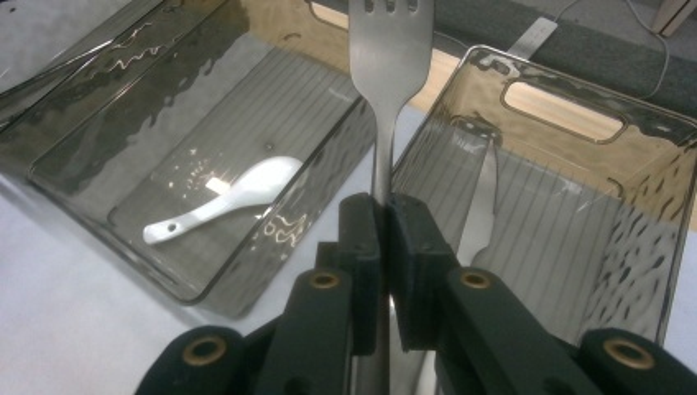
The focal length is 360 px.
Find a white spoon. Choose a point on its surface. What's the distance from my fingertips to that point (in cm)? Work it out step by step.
Where the fingertips would meet: pixel (376, 218), depth ≈ 11.2 cm
White spoon: pixel (257, 186), depth ≈ 27.5 cm
Forward = object depth − fingertip depth = 27.5 − 11.2 = 16.3 cm
Right of the fingertips ≈ -7.8 cm
Down from the fingertips ≈ -1.5 cm
Distance = √(forward² + right² + down²) = √(16.3² + (-7.8)² + (-1.5)²) = 18.1 cm
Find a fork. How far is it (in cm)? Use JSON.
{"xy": [390, 33], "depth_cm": 9.6}
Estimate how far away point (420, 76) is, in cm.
9.7
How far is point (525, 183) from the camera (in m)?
0.286
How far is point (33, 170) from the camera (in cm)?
22.7
